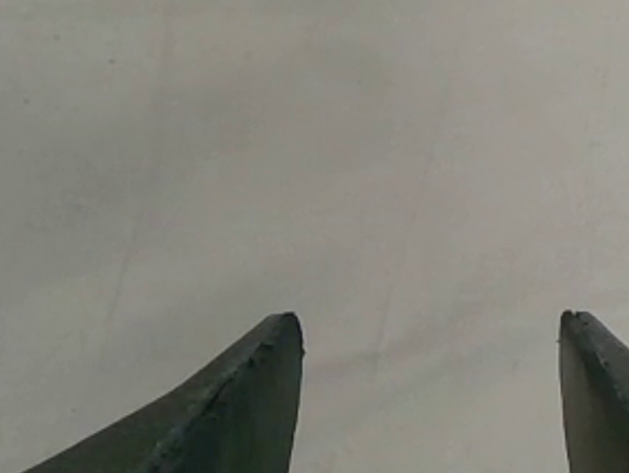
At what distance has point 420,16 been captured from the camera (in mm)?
241

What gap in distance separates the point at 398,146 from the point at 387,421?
84mm

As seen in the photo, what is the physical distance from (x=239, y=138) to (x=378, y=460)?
4.24 inches

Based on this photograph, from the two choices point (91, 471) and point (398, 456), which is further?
point (398, 456)

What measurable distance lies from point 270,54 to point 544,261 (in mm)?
110

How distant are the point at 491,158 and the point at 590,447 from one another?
0.159m

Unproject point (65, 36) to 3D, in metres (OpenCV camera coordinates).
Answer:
(-0.058, -0.048, 0.215)

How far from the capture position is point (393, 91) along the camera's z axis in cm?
24.4

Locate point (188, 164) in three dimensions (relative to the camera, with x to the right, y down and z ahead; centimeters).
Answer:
(-3.1, -1.9, 23.1)

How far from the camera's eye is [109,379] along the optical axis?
23.7cm

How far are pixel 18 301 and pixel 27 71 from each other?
0.055 m

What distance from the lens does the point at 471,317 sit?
268 millimetres

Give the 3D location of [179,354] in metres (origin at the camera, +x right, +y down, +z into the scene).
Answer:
(-0.034, 0.031, 0.241)

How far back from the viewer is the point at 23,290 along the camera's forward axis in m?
0.226

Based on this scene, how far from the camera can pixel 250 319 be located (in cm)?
24.5

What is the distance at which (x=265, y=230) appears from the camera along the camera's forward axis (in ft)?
0.791

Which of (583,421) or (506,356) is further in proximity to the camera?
(506,356)

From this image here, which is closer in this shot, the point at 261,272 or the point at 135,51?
the point at 135,51

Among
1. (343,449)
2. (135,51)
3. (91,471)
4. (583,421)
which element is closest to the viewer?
(91,471)

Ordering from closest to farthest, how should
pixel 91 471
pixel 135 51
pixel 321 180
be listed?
pixel 91 471 → pixel 135 51 → pixel 321 180

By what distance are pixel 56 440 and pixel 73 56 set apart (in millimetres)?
97

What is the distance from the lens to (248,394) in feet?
0.368

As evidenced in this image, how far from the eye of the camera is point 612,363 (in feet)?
0.367
